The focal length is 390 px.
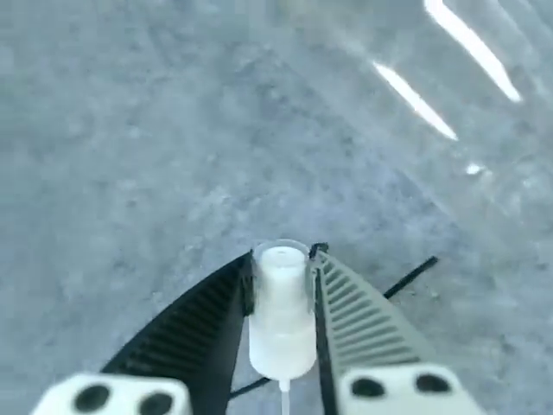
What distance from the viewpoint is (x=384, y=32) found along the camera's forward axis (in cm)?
10.7

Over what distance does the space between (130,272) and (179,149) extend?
0.058 meters

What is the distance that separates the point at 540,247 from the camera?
0.129 metres

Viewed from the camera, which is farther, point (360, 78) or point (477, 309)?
point (477, 309)

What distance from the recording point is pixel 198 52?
114 millimetres

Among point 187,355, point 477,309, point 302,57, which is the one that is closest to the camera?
point 187,355

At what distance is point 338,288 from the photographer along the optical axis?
0.350 ft

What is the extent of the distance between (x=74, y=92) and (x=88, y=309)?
0.092 m

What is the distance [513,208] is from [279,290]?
0.079m

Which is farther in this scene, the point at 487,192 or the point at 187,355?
the point at 487,192

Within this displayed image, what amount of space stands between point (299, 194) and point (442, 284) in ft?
0.201

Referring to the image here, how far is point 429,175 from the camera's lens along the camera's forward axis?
12.3 centimetres

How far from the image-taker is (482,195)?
0.406 feet

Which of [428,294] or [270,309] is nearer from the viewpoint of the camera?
[270,309]

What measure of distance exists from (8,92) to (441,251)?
0.153 meters

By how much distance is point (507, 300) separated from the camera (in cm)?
13.9

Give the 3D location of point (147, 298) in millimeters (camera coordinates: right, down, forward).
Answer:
(-53, 38, 160)

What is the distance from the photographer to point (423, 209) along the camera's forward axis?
128 millimetres

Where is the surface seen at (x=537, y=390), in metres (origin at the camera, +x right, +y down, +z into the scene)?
(0.104, 0.073, 0.155)

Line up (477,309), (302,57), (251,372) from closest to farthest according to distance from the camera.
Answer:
(302,57), (477,309), (251,372)

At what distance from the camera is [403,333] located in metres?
0.089

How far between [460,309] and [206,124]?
0.366ft

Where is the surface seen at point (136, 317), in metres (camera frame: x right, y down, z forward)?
(-0.059, 0.047, 0.165)
